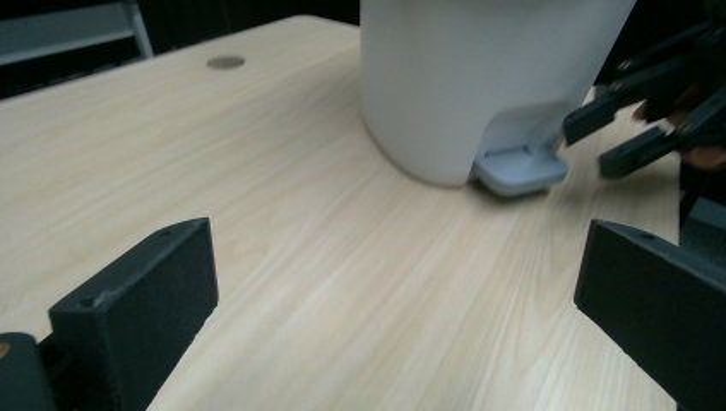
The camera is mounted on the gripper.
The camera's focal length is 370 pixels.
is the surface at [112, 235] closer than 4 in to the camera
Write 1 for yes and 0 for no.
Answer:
0
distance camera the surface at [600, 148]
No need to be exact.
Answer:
around 14 in
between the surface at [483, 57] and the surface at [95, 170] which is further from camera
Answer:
the surface at [95, 170]
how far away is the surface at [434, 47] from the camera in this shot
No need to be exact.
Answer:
around 9 in
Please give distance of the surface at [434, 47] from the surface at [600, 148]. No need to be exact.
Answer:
around 9 in
